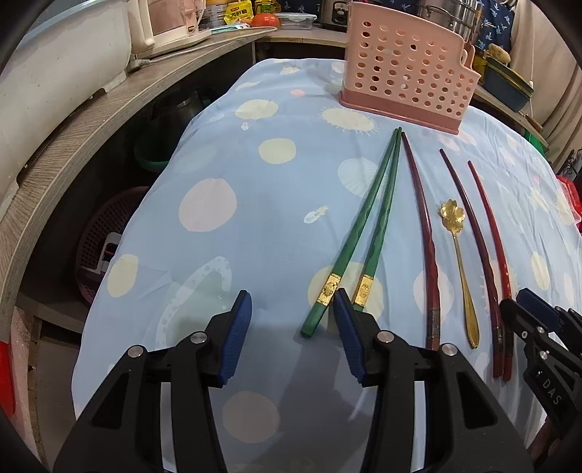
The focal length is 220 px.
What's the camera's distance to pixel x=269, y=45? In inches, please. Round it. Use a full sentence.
The camera sees pixel x=269, y=45 at a depth of 20 inches.
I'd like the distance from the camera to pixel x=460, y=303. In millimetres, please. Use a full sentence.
Pixel x=460, y=303 is at a depth of 118 millimetres.
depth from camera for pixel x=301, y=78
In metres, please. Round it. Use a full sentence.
From the viewpoint of this photo, pixel x=301, y=78 is 0.29 metres away.
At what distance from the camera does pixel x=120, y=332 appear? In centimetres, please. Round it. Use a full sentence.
Measured from the camera, pixel x=120, y=332 is 10 centimetres away.
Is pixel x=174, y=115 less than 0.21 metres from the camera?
no
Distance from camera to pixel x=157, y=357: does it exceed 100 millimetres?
no
